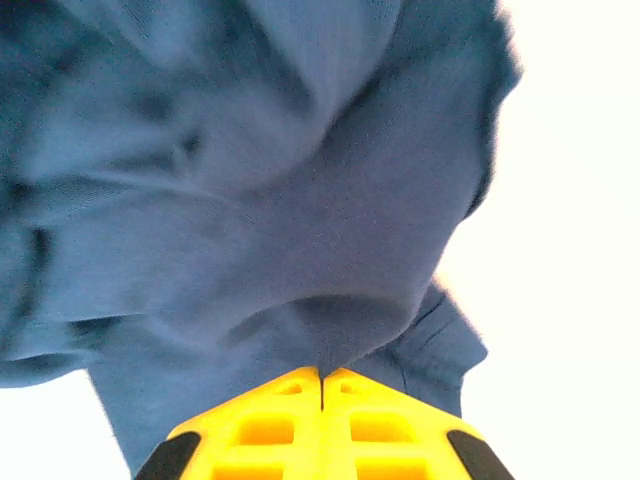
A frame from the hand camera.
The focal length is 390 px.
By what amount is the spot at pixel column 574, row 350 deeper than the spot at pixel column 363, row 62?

2.8 cm

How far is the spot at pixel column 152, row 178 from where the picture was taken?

10.4 cm

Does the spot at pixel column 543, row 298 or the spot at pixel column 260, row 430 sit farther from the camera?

the spot at pixel column 543, row 298

